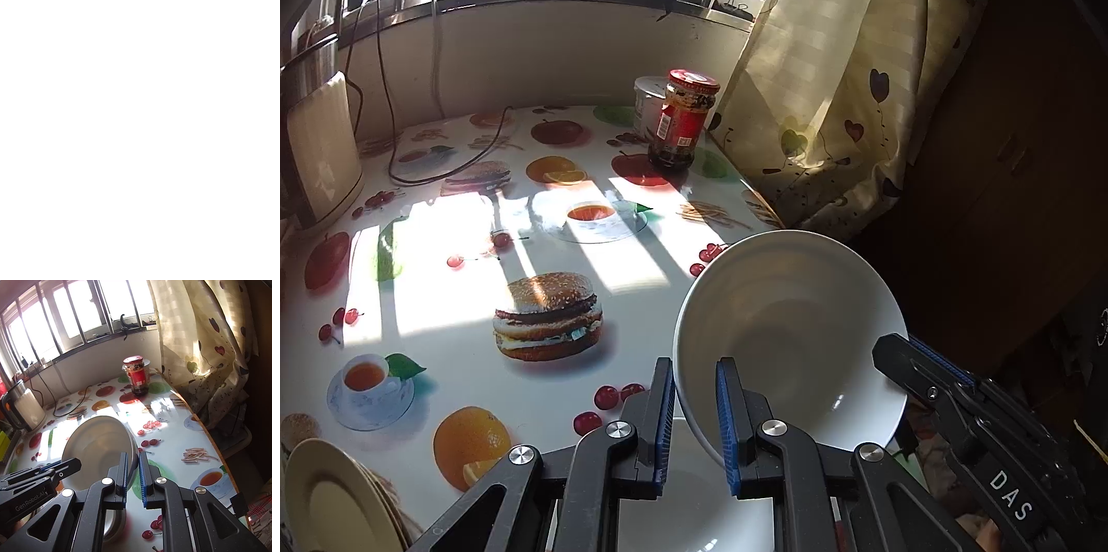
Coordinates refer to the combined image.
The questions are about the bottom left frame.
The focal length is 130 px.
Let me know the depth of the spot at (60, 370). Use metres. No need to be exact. approx. 0.56 metres
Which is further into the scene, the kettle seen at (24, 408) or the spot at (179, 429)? the kettle seen at (24, 408)
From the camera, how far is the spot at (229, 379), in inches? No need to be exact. approx. 16 inches
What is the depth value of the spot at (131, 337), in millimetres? approx. 543 millimetres
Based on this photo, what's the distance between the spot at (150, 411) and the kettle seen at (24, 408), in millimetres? approx. 522 millimetres
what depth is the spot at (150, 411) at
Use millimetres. approx. 387 millimetres
